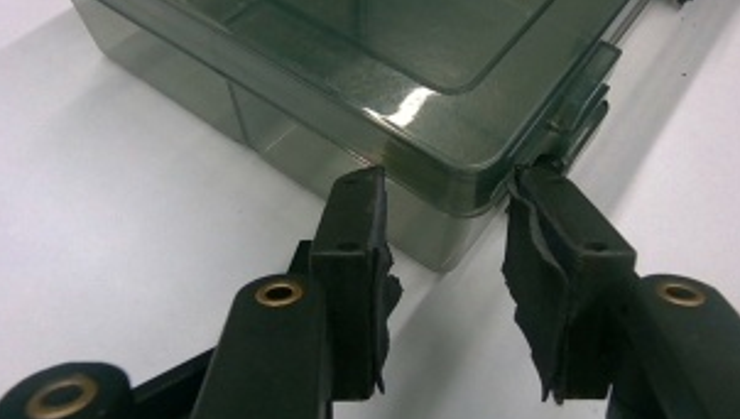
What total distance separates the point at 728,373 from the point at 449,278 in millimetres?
79

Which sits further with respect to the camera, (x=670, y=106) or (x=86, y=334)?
(x=670, y=106)

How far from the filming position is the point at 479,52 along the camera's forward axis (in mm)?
109

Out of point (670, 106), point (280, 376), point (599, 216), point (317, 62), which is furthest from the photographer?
point (670, 106)

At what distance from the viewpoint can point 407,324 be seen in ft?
0.406

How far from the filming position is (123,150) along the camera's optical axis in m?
0.152

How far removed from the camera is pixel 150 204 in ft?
0.468

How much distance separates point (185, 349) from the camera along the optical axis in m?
0.121

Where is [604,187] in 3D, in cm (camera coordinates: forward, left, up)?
(14.5, -6.6, 0.6)

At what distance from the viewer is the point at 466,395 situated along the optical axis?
11.4cm

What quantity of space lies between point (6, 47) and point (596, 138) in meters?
0.183

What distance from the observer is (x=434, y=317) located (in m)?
0.125

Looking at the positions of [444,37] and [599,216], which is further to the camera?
[444,37]

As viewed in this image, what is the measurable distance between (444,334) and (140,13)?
0.102 m

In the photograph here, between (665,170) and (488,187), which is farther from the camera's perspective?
(665,170)

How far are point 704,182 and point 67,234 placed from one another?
0.565ft

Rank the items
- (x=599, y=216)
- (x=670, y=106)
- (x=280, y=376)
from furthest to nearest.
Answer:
(x=670, y=106), (x=599, y=216), (x=280, y=376)

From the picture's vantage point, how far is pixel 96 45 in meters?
0.176

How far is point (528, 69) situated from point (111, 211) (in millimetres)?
108

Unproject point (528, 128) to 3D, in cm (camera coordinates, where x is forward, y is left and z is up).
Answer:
(10.0, -3.0, 1.5)

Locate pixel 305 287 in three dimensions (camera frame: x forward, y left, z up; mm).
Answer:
(72, 9, -11)

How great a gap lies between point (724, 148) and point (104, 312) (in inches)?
6.91

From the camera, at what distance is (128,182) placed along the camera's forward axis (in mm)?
146
